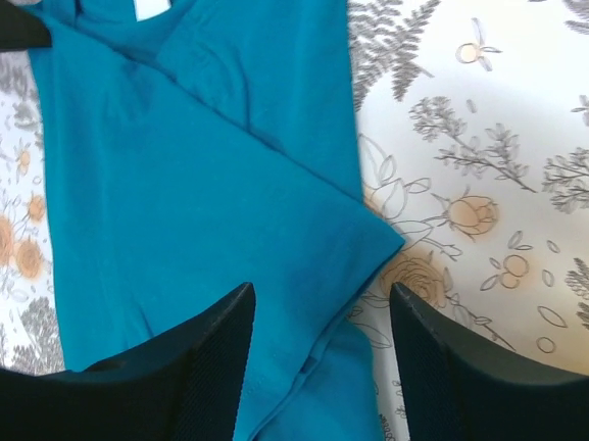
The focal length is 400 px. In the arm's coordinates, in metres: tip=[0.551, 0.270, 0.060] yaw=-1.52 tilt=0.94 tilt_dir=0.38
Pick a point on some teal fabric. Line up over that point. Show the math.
Teal fabric: pixel (200, 137)
Where the gripper would land: (351, 282)
Error right in the picture ≈ -0.080 m
Error up in the picture ≈ 0.071 m
Picture right, in the arm's axes = (cos(yaw), sin(yaw)) = (cos(-1.52), sin(-1.52)) = (0.051, -0.999)
Picture up, in the arm's axes = (-sin(yaw), cos(yaw)) = (0.999, 0.051)
Move = error right · picture right + error up · picture up = -0.080 · (0.051, -0.999) + 0.071 · (0.999, 0.051) = (0.067, 0.084) m
Goal = tip + move = (0.551, 0.270) + (0.067, 0.084) = (0.618, 0.354) m
Distance to move = √(0.067² + 0.084²) = 0.107 m
Already lined up (within 0.02 m)? 0.107 ≥ 0.02, so no
